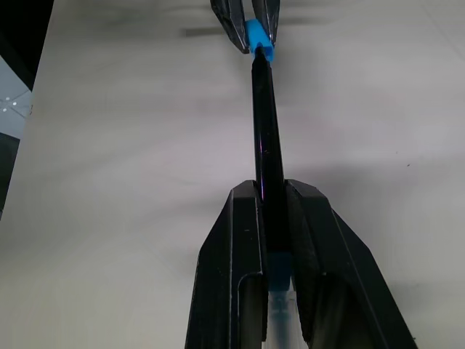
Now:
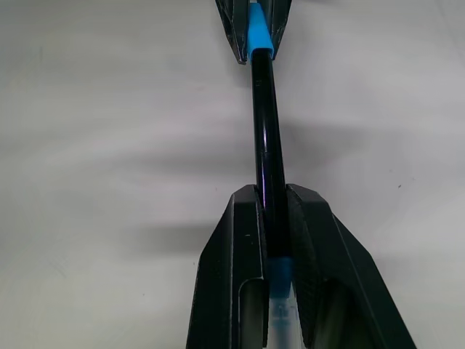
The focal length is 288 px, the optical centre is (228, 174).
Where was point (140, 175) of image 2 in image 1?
[186, 178]
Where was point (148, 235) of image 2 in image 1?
[196, 222]
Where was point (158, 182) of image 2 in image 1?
[200, 182]
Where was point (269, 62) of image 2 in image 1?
[269, 71]
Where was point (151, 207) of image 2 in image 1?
[197, 201]
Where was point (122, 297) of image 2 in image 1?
[180, 270]
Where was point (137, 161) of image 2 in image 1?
[183, 168]
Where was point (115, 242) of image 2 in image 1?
[171, 229]
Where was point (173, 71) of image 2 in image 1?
[203, 100]
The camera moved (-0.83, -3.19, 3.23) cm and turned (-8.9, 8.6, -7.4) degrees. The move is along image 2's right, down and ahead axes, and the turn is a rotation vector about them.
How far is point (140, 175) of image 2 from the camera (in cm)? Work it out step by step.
Same point in image 1: (186, 178)
Lens distortion: small
Without the rotation = (186, 178) rotated by (8.9, -8.6, 7.4) degrees = (143, 124)
Disparity in y = 124 - 175 = -51 px
Pixels from centre = 124 - 174 = -50 px
Depth = (focal length * move down - pixels from centre * move ahead) / disparity = (288 * (-3.19) - (-50) * 3.23) / (-51) = (-918.72 - (-161.5)) / (-51) = -757.22 / (-51) = 14.8 cm
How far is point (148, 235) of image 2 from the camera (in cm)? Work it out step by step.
Same point in image 1: (196, 222)
Lens distortion: small
Without the rotation = (196, 222) rotated by (8.9, -8.6, 7.4) degrees = (149, 170)
Disparity in y = 170 - 235 = -65 px
Pixels from centre = 170 - 174 = -4 px
Depth = (focal length * move down - pixels from centre * move ahead) / disparity = (288 * (-3.19) - (-4) * 3.23) / (-65) = (-918.72 - (-12.92)) / (-65) = -905.8 / (-65) = 13.9 cm
